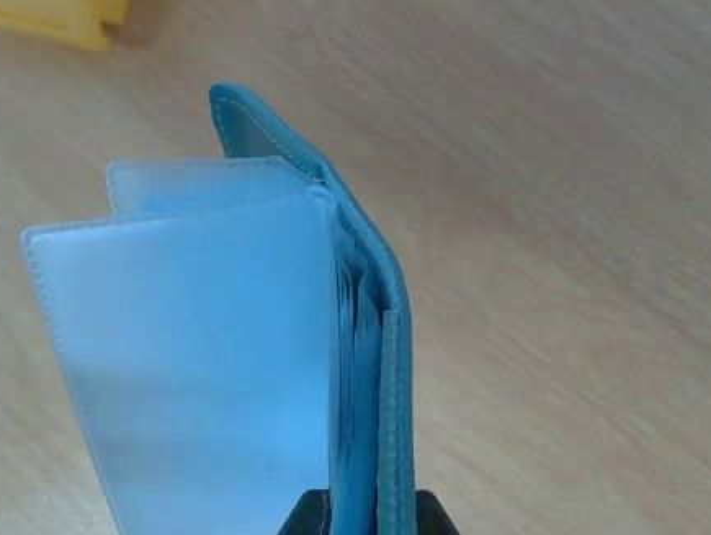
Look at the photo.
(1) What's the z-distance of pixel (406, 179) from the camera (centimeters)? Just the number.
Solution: 33.6
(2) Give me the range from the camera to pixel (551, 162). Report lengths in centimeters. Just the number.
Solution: 32.7
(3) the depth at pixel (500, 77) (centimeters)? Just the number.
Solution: 33.7
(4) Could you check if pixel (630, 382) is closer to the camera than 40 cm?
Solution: Yes
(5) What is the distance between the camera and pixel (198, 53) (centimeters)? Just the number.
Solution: 36.0
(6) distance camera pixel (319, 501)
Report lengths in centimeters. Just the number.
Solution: 8.3
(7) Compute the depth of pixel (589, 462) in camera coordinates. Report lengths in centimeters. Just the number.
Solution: 30.5
